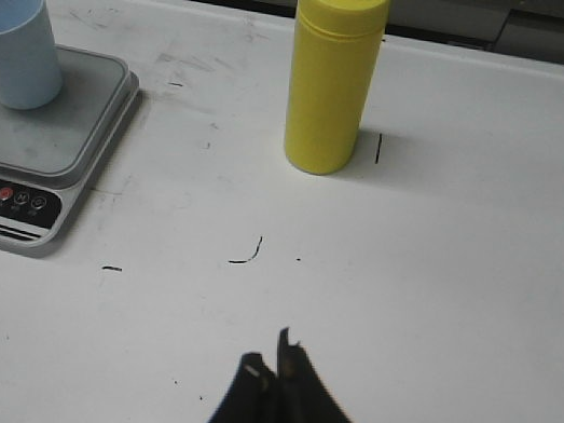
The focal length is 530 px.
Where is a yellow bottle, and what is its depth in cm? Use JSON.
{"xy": [339, 32], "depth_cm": 34.6}
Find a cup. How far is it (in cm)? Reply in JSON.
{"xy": [3, 37], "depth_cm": 37.8}
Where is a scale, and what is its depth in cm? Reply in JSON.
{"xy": [8, 173], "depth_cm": 43.3}
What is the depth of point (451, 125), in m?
0.517
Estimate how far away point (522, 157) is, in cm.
49.9
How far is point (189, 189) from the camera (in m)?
0.465
